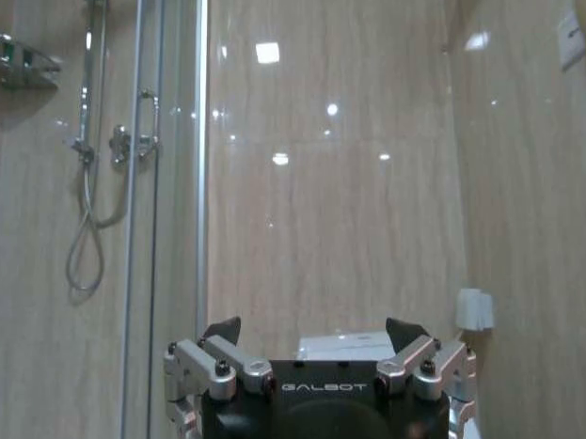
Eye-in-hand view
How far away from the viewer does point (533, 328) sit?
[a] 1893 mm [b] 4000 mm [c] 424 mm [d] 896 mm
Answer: d
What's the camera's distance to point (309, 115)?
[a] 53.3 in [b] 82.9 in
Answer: a
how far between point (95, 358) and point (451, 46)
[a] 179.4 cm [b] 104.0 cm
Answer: a
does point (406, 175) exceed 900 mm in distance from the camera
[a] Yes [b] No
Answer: a
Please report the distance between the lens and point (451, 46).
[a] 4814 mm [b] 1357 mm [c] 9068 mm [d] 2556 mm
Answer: b
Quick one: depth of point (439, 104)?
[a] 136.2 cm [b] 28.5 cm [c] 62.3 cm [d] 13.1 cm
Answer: a
